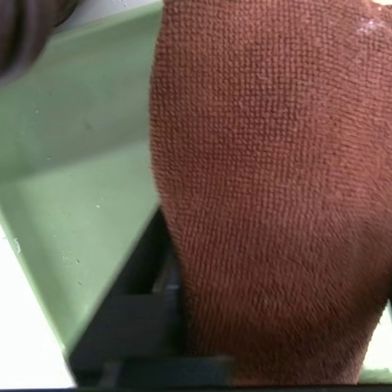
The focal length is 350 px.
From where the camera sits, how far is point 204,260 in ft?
0.288

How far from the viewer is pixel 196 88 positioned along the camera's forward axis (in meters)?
0.078

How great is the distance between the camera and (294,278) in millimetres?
84

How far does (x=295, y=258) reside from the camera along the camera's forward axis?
83 millimetres

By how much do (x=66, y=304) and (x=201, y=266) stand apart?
97 mm

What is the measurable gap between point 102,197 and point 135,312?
0.245ft

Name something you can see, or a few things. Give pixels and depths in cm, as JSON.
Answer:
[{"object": "cloth", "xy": [295, 135], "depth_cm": 7.6}]

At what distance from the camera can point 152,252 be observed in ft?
0.320

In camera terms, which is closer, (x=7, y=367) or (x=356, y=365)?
(x=356, y=365)

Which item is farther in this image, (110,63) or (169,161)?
(110,63)

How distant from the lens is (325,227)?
0.263 feet

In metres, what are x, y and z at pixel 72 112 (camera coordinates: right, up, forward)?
(-0.046, 0.031, 0.141)

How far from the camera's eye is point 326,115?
2.94 inches

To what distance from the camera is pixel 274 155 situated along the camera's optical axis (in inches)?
3.05

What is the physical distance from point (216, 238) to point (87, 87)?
86mm

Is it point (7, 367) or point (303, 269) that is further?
point (7, 367)

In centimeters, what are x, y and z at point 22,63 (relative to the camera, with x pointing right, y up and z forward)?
(-5.9, 4.6, 13.0)
